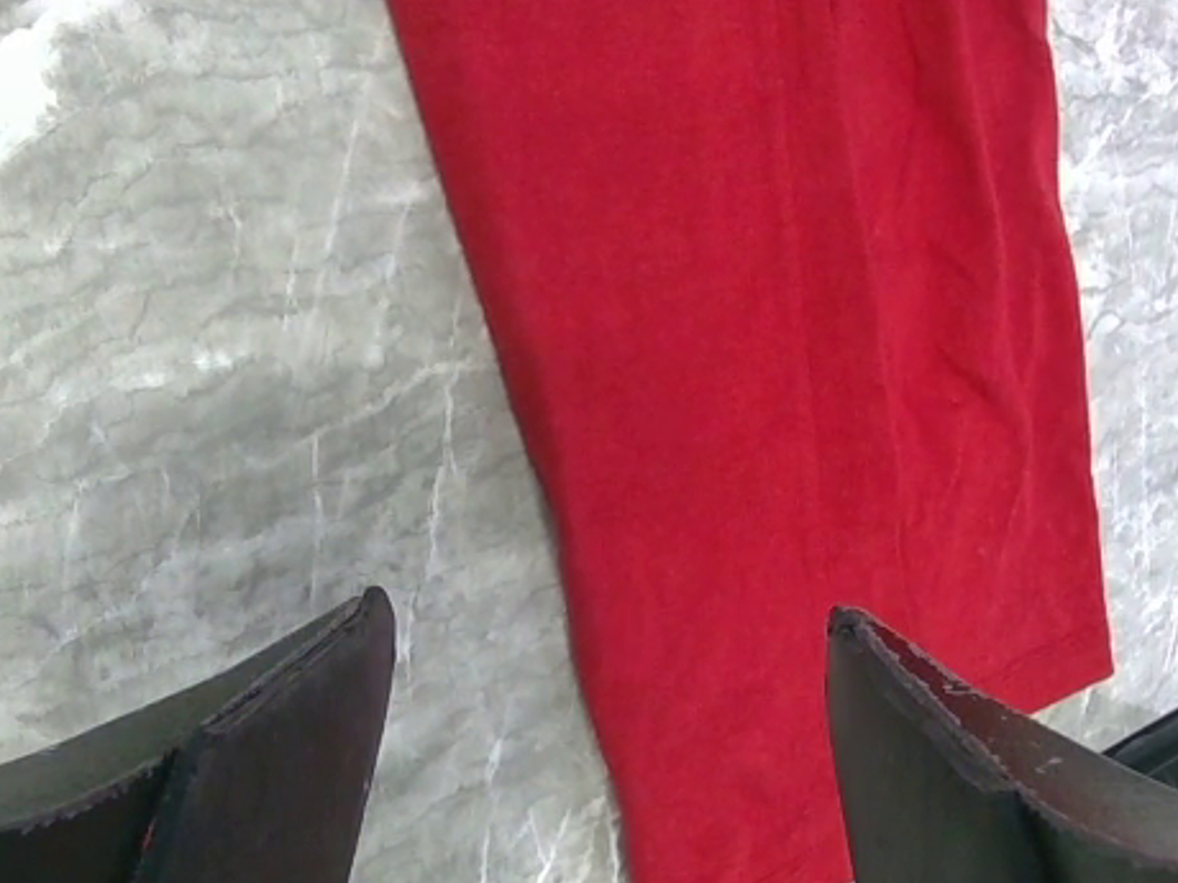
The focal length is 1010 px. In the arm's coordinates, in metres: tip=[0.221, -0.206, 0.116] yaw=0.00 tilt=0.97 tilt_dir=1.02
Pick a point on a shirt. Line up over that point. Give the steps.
Shirt: pixel (779, 346)
Spot straight below the gripper: (350, 541)
Offset right in the picture ≈ 0.123 m
Offset up in the picture ≈ 0.048 m
Picture right, in the arm's axes = (cos(yaw), sin(yaw)) = (cos(0.00), sin(0.00)) = (1.000, 0.000)
Picture up, in the arm's axes = (-sin(yaw), cos(yaw)) = (0.000, 1.000)
Move = offset right × picture right + offset up × picture up = 0.123 × (1.000, 0.000) + 0.048 × (0.000, 1.000) = (0.123, 0.048) m
New position = tip + move = (0.221, -0.206) + (0.123, 0.048) = (0.344, -0.158) m
Distance to move = √(0.123² + 0.048²) = 0.132 m
Lined up to begin with (within 0.02 m)? 0.132 ≥ 0.02, so no
